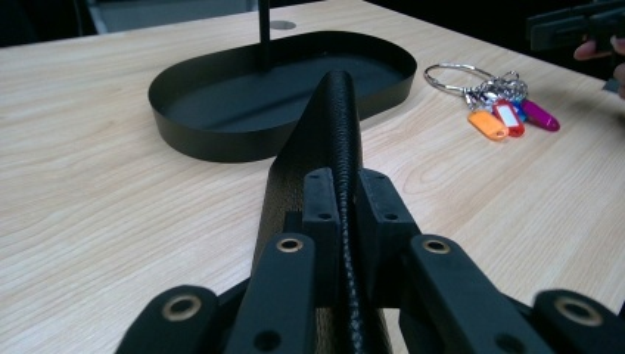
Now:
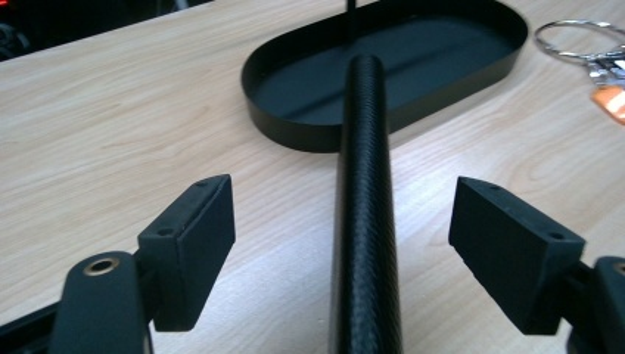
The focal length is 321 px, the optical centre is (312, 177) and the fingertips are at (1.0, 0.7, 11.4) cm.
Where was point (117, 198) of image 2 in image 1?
out of view
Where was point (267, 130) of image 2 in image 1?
[175, 142]
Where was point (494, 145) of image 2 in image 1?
[392, 155]
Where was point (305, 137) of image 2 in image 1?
[215, 147]
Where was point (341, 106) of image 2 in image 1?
[254, 122]
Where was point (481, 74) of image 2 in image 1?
[380, 96]
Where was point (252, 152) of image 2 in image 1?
[157, 163]
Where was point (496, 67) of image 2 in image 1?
[391, 91]
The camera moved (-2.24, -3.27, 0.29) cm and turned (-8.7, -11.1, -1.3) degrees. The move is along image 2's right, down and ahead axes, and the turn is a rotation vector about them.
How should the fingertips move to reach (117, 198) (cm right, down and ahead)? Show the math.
In image 1: out of view, so can't triangulate
Depth: about 24.3 cm
Right of the camera: about -15.0 cm
Down from the camera: about 1.6 cm
Offset = (right, down, depth) - fingertips = (-15.0, 1.6, 24.3) - (1.0, 0.7, 11.4) = (-16.0, 0.9, 12.9) cm
Between the fingers? no
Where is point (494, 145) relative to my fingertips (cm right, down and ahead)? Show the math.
In image 1: (392, 155)
Lens distortion: small
Without the rotation = (392, 155) rotated by (8.7, 11.1, 1.3) degrees = (466, 104)
Parallax in y = 104 - 145 = -41 px
Pixels from centre = 104 - 177 = -73 px
Depth = (focal length * move down - pixels from centre * move ahead) / parallax = (321 * (-3.27) - (-73) * 0.29) / (-41) = (-1049.67 - (-21.17)) / (-41) = -1028.5 / (-41) = 25.1 cm
Right of the camera = (x - centre x) * depth / focal length = (494 - 312) * 25.1 / 321 = 14.2 cm
Down from the camera = (y - centre y) * depth / focal length = (145 - 177) * 25.1 / 321 = -2.5 cm
Offset = (right, down, depth) - fingertips = (14.2, -2.5, 25.1) - (1.0, 0.7, 11.4) = (13.2, -3.2, 13.7) cm
Between the fingers? no
